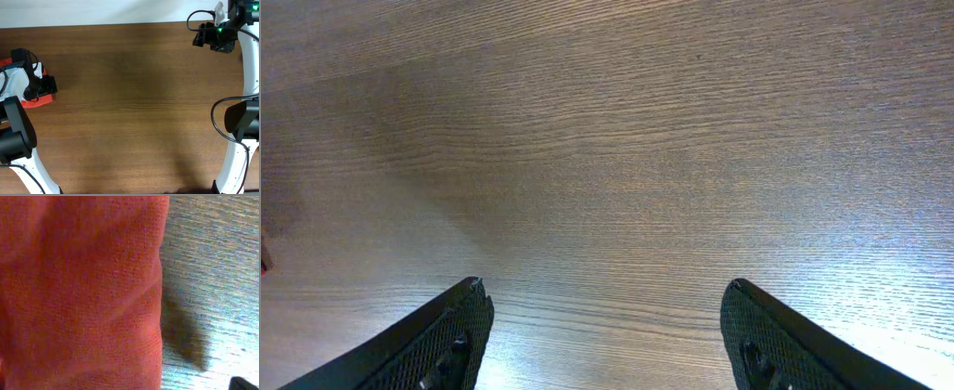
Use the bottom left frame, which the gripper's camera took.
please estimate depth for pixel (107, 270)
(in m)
0.079
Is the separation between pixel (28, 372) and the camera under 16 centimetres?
yes
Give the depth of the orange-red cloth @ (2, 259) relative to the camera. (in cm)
7.7
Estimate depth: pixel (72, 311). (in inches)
3.1
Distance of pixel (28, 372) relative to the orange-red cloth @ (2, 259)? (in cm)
3.2
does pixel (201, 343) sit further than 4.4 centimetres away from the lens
yes
